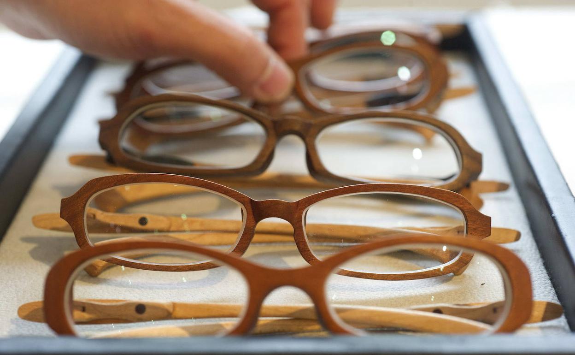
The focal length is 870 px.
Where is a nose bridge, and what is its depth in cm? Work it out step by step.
Position in the image: (289, 279)
Opposite edges: (262, 276), (317, 281)
Size in pixels = √((317 - 262)² + (281 - 276)²) = 55 px
Real size ≈ 1.6 cm
Distance from the camera = focal length × real size / size in pixels = 870 × 1.6 / 55 = 25.3 cm
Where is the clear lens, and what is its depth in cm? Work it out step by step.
Position in the image: (421, 296)
Opposite edges: (326, 292), (509, 297)
Size in pixels = √((509 - 326)² + (297 - 292)²) = 183 px
Real size ≈ 5.8 cm
Distance from the camera = focal length × real size / size in pixels = 870 × 5.8 / 183 = 27.6 cm
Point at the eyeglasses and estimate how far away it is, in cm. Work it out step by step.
Position in the image: (283, 315)
Opposite edges: (18, 315), (561, 315)
Size in pixels = 561 - 18 = 543 px
Real size ≈ 16.3 cm
Distance from the camera = focal length × real size / size in pixels = 870 × 16.3 / 543 = 26.1 cm
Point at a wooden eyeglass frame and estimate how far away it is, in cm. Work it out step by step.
Position in the image: (289, 276)
Opposite edges: (47, 280), (530, 280)
Size in pixels = 530 - 47 = 483 px
Real size ≈ 13.6 cm
Distance from the camera = focal length × real size / size in pixels = 870 × 13.6 / 483 = 24.5 cm
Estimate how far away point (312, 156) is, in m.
0.325
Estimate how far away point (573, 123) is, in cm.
37.3
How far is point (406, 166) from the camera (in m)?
0.355
